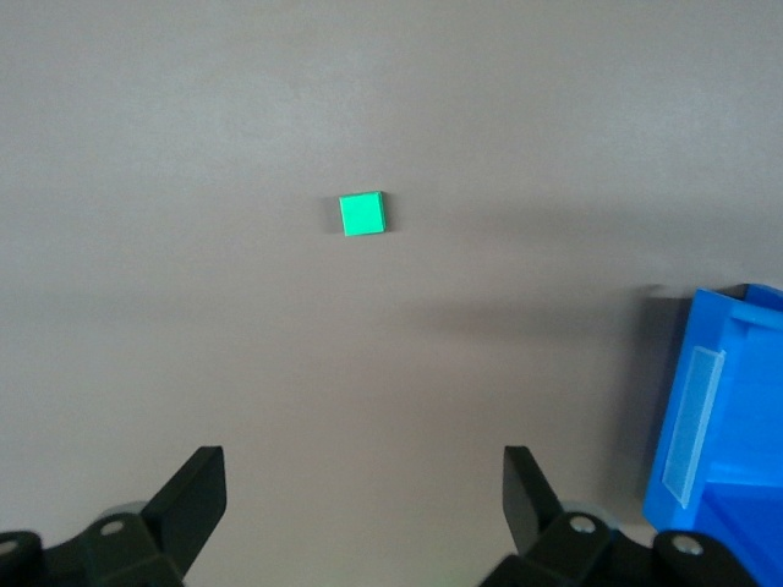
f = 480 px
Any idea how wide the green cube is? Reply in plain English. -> About 0.035 m across.
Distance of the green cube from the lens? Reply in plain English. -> Estimated at 0.413 m.
